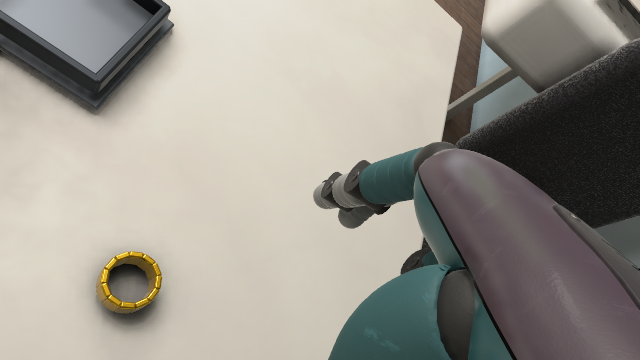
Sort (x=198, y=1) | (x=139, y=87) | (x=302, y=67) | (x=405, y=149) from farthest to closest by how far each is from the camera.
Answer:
(x=405, y=149)
(x=302, y=67)
(x=198, y=1)
(x=139, y=87)

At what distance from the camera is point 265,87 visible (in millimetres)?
591

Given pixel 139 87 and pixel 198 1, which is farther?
pixel 198 1

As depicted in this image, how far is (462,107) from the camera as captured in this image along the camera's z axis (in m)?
2.172

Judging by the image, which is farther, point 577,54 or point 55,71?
point 577,54

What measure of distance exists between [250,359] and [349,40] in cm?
51.9

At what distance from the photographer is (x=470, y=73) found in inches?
103.21

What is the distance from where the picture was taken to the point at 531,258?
0.283 feet

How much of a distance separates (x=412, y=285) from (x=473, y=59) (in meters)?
2.874

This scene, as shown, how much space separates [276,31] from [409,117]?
0.262 meters

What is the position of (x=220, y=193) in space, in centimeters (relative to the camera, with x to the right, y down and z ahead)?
(-11.0, 1.5, 49.2)

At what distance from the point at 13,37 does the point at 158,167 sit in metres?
0.173

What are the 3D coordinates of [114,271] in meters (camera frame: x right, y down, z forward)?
(-0.186, 0.083, 0.401)

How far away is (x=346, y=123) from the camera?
0.653 m

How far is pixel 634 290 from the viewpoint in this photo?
7.9 cm

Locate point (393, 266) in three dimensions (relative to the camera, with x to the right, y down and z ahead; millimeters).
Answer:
(99, 116, 595)

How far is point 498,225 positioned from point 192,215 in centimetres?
40.6

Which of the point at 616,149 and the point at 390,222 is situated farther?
the point at 616,149

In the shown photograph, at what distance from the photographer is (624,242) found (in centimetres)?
130.5

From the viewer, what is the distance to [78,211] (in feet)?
1.324

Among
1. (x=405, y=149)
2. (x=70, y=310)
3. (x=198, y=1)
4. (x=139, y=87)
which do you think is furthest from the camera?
(x=405, y=149)

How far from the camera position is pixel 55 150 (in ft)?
1.354

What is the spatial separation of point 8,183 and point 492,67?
2.610m
